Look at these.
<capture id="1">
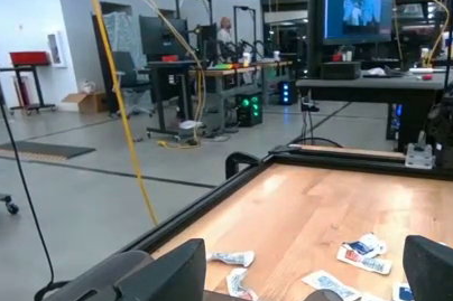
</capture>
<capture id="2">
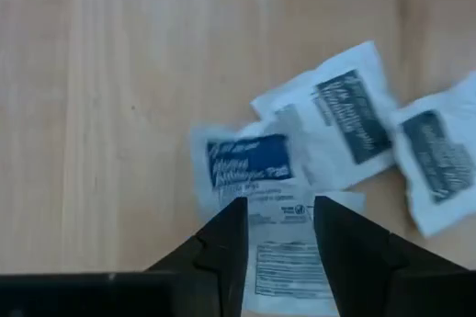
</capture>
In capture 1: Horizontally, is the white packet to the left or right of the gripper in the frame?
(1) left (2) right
2
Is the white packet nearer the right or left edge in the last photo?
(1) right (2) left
1
